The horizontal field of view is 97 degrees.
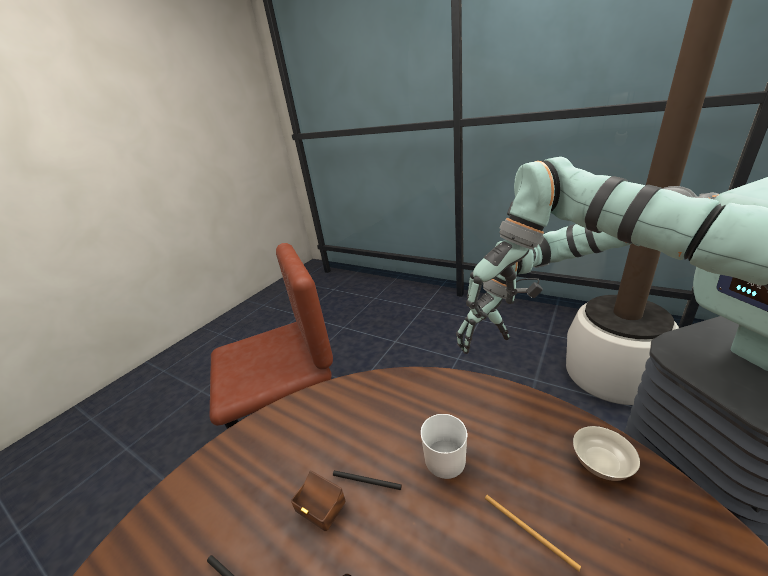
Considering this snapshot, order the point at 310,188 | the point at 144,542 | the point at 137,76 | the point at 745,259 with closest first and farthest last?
the point at 745,259, the point at 144,542, the point at 137,76, the point at 310,188

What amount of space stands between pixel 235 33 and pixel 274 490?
3.239 meters

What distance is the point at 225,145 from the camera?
2750 millimetres

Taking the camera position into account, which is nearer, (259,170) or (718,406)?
(718,406)

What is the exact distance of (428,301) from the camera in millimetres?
2749

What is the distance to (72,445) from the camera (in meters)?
1.888

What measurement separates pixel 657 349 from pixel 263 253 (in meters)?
3.078

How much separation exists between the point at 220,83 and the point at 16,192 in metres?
1.520

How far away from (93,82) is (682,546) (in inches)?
122.61

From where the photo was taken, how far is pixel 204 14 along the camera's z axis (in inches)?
96.80

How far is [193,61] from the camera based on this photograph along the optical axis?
244.6cm

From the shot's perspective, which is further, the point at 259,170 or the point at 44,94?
the point at 259,170

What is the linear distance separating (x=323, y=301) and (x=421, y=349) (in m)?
1.087

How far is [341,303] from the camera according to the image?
2.887 metres

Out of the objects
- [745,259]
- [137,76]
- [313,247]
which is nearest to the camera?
[745,259]

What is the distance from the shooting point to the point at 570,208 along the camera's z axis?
45.8 centimetres

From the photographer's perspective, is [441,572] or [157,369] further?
[157,369]

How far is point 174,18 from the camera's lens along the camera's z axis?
230.2cm

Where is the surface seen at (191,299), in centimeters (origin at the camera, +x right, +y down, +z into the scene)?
(-153.3, 9.2, 271.4)

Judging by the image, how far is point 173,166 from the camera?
2444mm

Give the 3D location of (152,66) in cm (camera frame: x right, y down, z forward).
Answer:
(-152.1, -145.6, 223.9)

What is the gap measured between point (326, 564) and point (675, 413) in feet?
2.514

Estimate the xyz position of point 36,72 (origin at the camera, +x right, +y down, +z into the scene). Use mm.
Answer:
(-1837, -1139, 1801)
